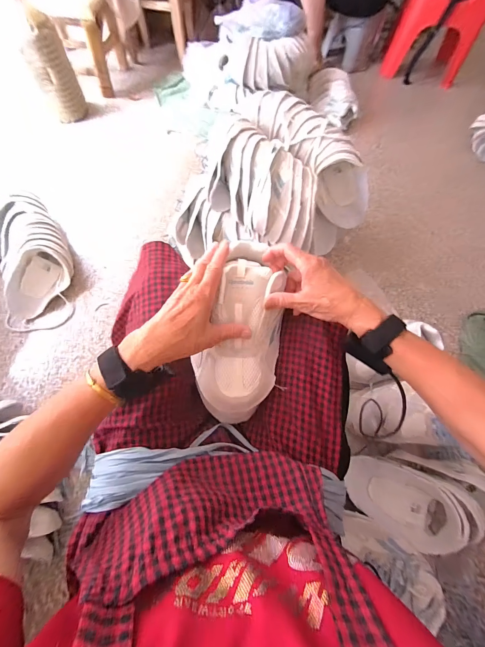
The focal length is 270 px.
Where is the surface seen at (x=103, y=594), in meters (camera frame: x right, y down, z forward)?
(-0.094, 0.182, 0.184)

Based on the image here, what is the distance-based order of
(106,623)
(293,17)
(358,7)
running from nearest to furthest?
1. (106,623)
2. (293,17)
3. (358,7)

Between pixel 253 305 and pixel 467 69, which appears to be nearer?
pixel 253 305

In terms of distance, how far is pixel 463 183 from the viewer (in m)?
1.309

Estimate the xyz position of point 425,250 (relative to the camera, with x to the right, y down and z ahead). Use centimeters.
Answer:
(69.4, -27.5, 103.8)

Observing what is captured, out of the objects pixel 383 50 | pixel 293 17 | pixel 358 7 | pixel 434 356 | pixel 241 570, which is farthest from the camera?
pixel 383 50

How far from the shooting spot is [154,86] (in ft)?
4.421

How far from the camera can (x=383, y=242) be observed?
3.464ft

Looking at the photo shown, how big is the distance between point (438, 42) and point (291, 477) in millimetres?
2237

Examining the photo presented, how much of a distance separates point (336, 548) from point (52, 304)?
952 mm

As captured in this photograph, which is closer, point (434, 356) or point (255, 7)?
point (434, 356)

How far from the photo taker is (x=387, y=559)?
0.543m

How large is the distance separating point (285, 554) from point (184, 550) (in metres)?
0.086

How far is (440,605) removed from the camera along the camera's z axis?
51.0 cm

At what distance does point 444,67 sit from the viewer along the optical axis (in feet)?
4.864

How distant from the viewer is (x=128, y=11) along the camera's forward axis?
124.2cm

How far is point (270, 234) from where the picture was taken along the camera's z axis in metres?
0.703

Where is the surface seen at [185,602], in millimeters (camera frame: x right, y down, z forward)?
(-39, 189, 186)

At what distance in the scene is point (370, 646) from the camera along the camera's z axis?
0.556 ft

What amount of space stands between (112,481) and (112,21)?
6.052 feet

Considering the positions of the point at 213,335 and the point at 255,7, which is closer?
the point at 213,335

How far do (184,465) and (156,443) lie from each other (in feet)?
0.232

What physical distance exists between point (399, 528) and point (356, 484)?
0.121 meters
